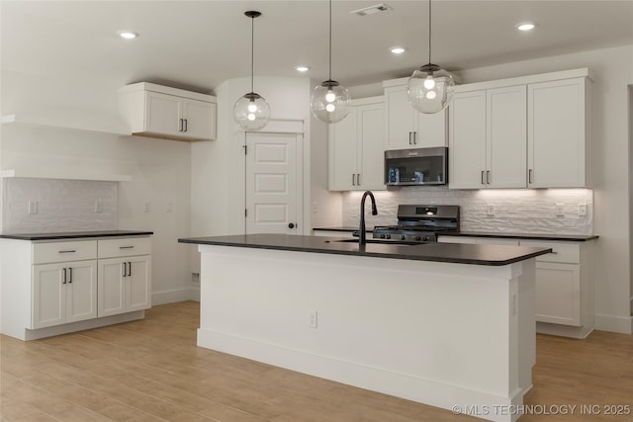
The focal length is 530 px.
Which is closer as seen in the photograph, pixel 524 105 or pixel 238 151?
pixel 524 105

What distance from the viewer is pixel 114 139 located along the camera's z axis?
6.11 meters

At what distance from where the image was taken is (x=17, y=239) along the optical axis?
4895mm

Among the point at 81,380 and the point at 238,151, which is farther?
the point at 238,151

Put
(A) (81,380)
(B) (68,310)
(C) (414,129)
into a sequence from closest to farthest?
(A) (81,380), (B) (68,310), (C) (414,129)

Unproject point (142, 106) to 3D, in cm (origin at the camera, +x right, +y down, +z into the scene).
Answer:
(-192, -116, 589)

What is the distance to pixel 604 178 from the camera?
5.21 metres

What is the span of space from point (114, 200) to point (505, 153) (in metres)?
4.30

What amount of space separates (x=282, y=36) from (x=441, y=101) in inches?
81.1

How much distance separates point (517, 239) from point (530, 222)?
62 cm

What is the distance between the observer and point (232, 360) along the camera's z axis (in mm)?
4156

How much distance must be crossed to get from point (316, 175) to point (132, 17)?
2.94 m

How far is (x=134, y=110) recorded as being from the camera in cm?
599

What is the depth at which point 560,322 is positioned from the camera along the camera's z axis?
4891mm

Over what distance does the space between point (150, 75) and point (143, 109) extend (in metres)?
0.42

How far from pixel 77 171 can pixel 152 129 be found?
903 millimetres

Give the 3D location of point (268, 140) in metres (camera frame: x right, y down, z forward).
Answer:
(-0.58, -0.84, 6.41)

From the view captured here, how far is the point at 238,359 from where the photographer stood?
4.18m

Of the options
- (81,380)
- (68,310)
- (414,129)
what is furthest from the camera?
(414,129)

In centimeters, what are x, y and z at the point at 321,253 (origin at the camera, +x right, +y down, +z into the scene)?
(4, 28, 357)

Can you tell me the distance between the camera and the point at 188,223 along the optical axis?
6934mm

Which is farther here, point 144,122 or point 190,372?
point 144,122

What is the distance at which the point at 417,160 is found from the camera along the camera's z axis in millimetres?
5930
